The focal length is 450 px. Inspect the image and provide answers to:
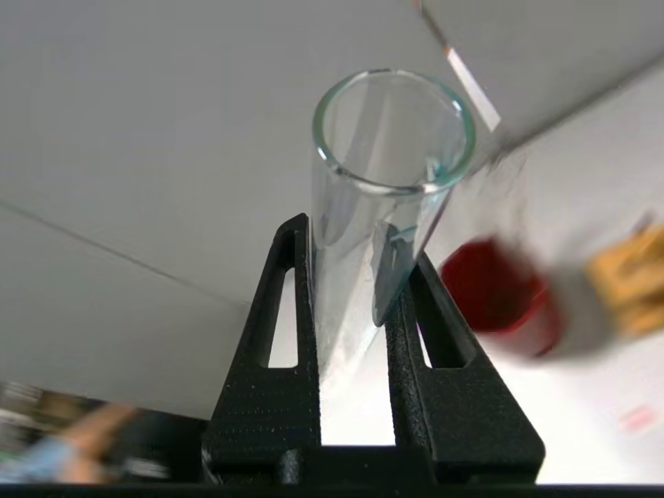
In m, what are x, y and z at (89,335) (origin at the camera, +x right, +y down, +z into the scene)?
(-0.363, 0.129, 0.645)

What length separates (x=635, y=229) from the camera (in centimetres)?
38.2

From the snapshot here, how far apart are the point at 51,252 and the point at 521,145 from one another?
539mm

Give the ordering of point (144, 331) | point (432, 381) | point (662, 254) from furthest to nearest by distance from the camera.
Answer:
point (144, 331) > point (662, 254) > point (432, 381)

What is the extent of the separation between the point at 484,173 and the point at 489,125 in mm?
57

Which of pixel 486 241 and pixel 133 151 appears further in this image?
pixel 133 151

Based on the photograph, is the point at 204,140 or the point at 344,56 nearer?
the point at 344,56

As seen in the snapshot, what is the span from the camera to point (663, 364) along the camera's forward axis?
33.5 centimetres

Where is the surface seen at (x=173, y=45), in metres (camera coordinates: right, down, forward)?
(-0.125, -0.160, 0.342)

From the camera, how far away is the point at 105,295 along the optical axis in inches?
22.80

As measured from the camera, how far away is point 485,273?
380 millimetres

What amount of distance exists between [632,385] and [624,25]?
29.8 cm

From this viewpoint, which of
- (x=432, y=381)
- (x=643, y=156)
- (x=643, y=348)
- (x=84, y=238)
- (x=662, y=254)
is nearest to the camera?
(x=432, y=381)

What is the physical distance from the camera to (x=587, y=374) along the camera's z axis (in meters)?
0.361

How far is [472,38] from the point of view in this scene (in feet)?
1.248

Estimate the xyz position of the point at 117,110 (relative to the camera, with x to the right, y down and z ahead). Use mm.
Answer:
(-187, -121, 375)

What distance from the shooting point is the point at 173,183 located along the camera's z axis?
17.75 inches

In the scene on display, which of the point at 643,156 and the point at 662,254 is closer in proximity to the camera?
the point at 662,254

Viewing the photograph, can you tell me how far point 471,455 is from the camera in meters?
0.067

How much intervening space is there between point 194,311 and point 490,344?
1.433ft

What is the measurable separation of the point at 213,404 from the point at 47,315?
45.3 centimetres

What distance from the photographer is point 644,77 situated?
431 mm

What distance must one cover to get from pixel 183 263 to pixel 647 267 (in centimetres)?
46.9
